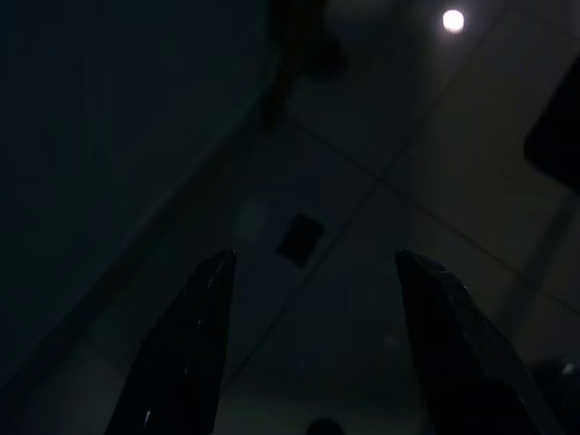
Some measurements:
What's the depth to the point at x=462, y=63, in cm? 86.5 cm.
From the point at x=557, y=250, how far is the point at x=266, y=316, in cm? 61.4 cm.
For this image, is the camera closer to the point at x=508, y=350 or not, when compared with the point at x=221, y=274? Yes.
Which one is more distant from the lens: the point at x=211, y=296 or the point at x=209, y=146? The point at x=209, y=146.
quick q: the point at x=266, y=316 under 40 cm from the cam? No.
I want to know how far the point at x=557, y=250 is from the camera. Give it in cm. 75.5 cm.
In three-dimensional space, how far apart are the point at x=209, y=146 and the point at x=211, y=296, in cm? 62.1 cm.
